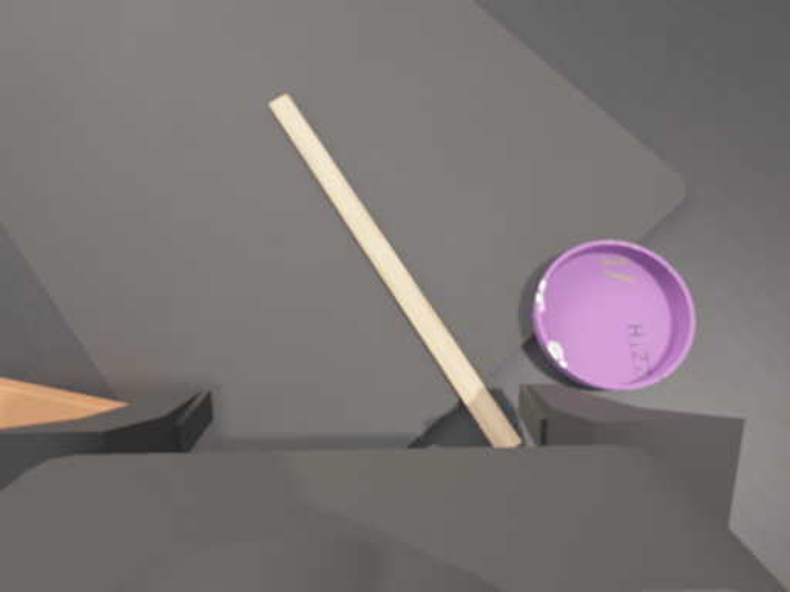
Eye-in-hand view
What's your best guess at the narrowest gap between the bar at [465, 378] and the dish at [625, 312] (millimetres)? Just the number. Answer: 25
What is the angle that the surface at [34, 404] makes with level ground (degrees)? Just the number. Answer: 1
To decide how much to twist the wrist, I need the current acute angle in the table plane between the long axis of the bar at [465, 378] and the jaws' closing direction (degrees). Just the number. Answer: 59
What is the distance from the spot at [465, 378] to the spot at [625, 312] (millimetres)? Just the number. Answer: 62
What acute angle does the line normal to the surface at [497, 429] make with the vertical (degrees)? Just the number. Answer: 1
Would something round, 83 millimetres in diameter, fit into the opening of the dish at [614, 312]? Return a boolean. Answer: False
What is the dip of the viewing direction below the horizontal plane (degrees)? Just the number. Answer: 74
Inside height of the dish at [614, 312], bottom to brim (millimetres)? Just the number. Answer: 8
